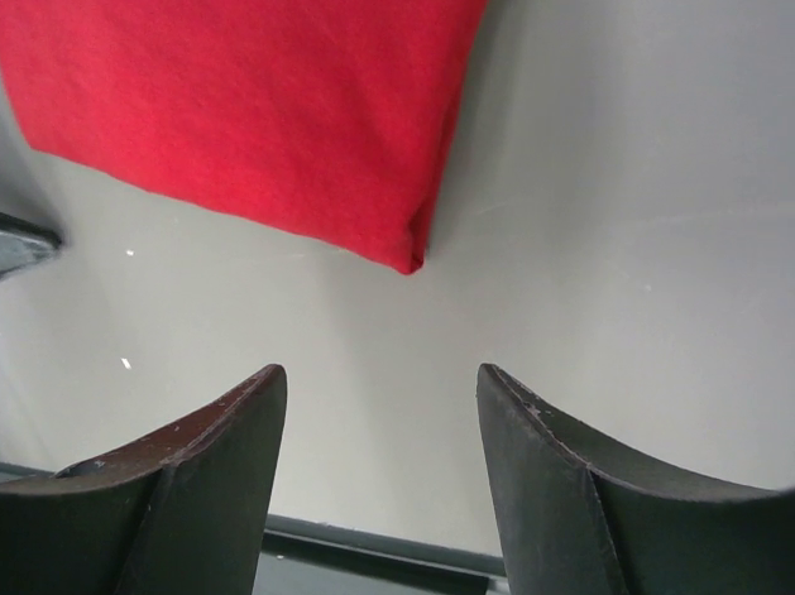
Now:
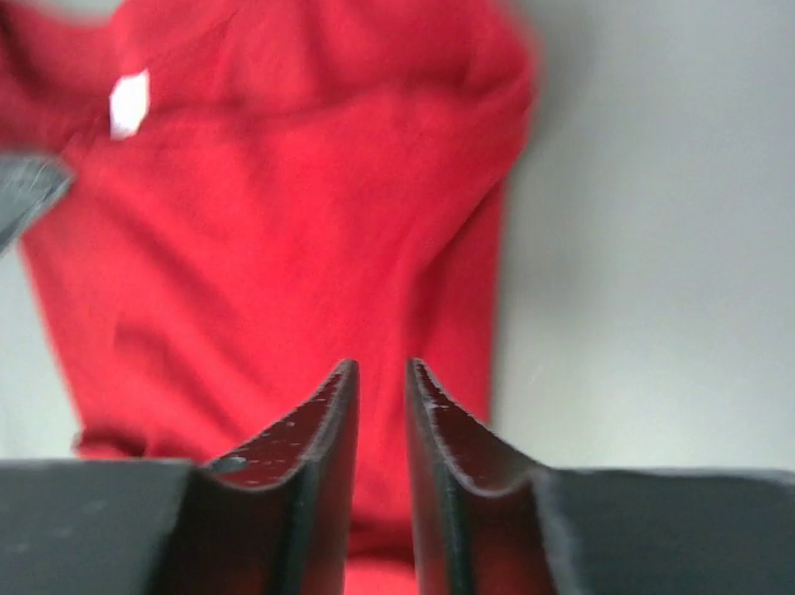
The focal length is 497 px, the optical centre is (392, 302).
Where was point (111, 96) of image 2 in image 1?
out of view
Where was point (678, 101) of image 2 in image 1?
out of view
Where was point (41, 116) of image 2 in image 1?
out of view
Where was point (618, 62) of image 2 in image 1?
out of view
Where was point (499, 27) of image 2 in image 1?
out of view
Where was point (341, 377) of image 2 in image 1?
on the gripper
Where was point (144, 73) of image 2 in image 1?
out of view
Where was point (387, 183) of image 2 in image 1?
out of view
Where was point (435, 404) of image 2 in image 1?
on the gripper
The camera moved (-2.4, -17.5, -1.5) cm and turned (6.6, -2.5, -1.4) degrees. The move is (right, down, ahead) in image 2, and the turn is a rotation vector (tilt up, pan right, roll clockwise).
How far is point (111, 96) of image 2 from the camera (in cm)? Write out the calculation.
Same point in image 1: out of view, so can't triangulate
Depth by eye ≈ 21.9 cm
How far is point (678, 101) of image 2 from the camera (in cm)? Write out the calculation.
Same point in image 1: out of view, so can't triangulate
Depth by eye ≈ 13.3 cm
